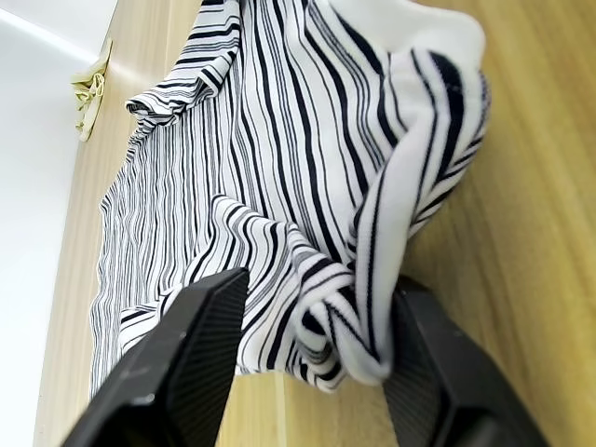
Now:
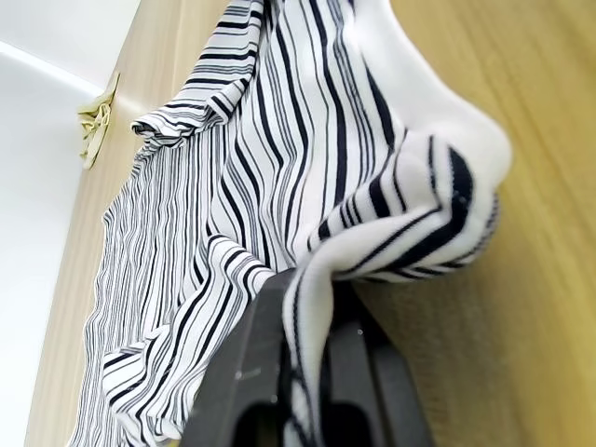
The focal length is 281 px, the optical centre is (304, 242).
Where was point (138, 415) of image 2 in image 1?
hidden
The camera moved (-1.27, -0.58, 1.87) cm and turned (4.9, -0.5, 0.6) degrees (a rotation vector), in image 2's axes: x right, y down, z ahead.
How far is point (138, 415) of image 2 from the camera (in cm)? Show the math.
Same point in image 1: hidden, so can't triangulate
Estimated depth ≈ 17.5 cm
